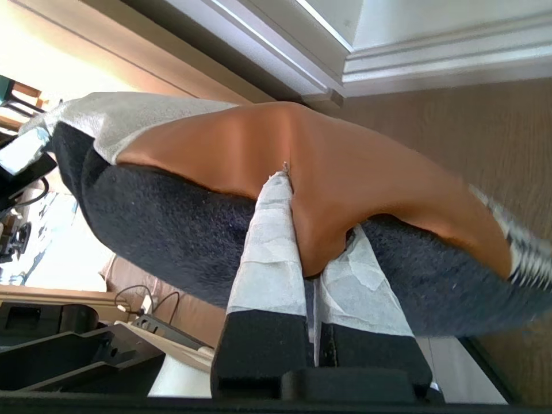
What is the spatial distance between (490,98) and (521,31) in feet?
0.445

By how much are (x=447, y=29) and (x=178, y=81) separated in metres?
0.656

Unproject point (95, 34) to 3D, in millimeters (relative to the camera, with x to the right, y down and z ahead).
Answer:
(-385, -367, 775)

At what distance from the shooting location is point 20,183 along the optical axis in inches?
15.07

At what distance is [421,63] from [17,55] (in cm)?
104.6

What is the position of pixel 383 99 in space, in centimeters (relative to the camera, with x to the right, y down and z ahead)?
(28.9, -28.9, 99.8)

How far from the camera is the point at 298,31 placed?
89.2cm

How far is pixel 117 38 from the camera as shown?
76.8 centimetres

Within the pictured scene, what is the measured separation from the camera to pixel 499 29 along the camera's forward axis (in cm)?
77.9

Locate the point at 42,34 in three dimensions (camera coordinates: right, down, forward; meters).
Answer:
(-0.535, -0.395, 0.829)

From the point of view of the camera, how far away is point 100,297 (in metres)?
1.502

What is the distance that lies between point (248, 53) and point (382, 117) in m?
0.389

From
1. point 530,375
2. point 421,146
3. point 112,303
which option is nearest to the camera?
point 530,375

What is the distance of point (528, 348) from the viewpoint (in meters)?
0.677

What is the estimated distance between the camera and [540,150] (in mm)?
732

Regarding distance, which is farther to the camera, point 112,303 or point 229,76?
point 112,303

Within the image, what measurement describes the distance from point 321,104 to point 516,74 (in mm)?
494

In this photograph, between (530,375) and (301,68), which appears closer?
(530,375)

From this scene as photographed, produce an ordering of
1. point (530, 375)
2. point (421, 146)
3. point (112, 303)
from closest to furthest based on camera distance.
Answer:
point (530, 375)
point (421, 146)
point (112, 303)

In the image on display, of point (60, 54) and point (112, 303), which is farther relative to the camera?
point (112, 303)

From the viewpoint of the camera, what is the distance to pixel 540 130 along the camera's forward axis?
739 mm

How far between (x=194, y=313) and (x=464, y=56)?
1.130 m

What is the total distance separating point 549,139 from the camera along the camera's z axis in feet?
2.379
